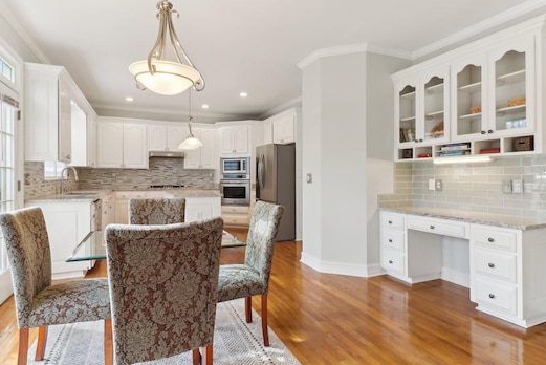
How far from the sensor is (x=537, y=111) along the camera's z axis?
2.55 meters

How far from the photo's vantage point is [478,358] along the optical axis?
204cm

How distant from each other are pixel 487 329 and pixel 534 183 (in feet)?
4.30

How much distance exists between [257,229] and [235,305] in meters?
0.93

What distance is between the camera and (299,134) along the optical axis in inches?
223

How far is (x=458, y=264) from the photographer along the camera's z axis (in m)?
3.47

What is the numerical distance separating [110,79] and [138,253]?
14.5 ft

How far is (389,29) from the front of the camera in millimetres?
3359

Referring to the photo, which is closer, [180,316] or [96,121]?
[180,316]

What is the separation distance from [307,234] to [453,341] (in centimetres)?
216

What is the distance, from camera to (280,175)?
18.6 ft

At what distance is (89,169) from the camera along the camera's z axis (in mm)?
6595

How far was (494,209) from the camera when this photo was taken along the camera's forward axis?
3114mm

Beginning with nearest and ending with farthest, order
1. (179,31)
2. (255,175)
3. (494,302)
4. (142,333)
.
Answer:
(142,333), (494,302), (179,31), (255,175)

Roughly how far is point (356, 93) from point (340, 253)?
1842mm

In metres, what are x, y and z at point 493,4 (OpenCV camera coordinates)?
(1.90, -1.53, 2.87)

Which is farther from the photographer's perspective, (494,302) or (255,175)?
(255,175)

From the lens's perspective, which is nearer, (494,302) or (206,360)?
(206,360)

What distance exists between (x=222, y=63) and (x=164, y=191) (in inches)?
125

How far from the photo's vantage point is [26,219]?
1839 millimetres

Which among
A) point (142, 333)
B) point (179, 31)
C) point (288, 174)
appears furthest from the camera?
point (288, 174)

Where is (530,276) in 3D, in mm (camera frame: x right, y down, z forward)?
(1930, 704, 2465)

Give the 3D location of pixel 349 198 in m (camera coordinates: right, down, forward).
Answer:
(0.88, 0.19, 3.79)
